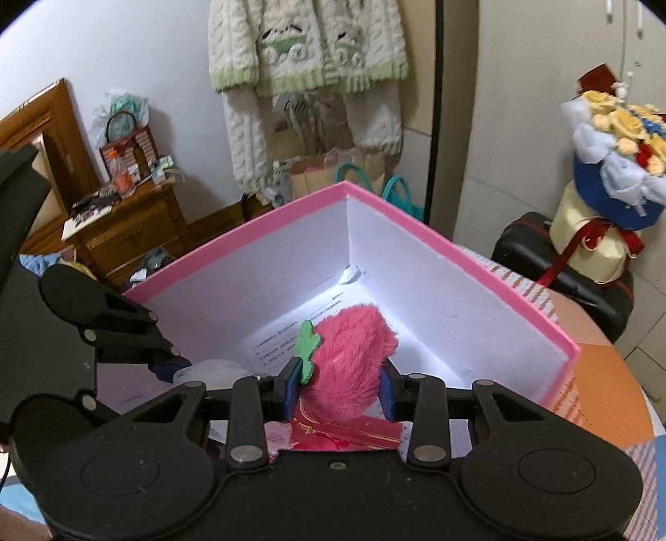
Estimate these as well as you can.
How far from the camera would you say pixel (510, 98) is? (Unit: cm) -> roughly 54.4cm
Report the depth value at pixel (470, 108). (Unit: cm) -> roughly 72.5cm
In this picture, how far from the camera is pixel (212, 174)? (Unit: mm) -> roughly 1327mm
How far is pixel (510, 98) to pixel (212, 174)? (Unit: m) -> roughly 1.279m
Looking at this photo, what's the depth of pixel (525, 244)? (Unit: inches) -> roughly 21.9in
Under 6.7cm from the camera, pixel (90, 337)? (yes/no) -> no
